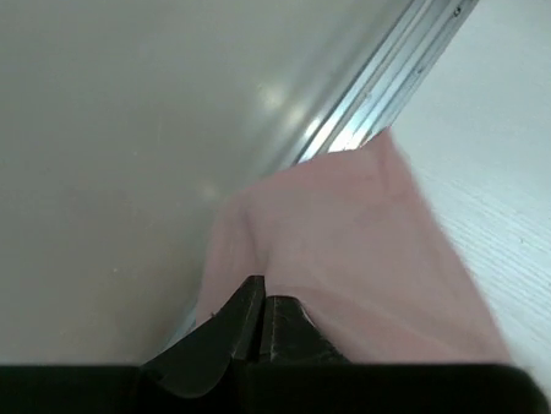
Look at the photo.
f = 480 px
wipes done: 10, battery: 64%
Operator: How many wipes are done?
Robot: 10 wipes have been done.
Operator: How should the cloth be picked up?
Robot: Pinch a fold of the fabric gently between the fingers and lift it slowly so it doesn't snag.
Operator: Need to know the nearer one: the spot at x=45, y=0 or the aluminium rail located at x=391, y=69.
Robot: The spot at x=45, y=0.
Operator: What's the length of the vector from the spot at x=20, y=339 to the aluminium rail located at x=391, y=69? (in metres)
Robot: 0.380 m.
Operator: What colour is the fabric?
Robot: Dusty pink.
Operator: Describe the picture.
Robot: A black gripper is at a piece of pink cloth, with a shiny metal rail, a smooth grey surface and a pale surface around it.
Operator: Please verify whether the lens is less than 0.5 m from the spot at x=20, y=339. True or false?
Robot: True.
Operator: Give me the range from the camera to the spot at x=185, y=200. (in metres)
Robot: 0.348 m.
